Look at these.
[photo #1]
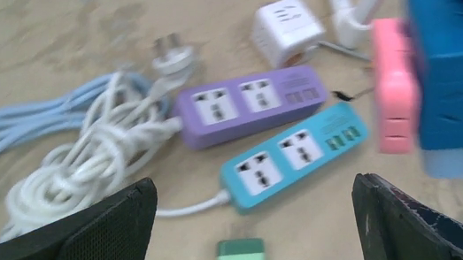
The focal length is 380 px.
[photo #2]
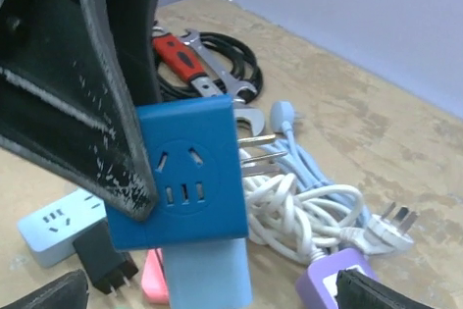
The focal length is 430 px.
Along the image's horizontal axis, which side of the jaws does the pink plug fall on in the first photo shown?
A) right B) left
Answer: A
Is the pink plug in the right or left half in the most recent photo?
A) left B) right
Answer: A
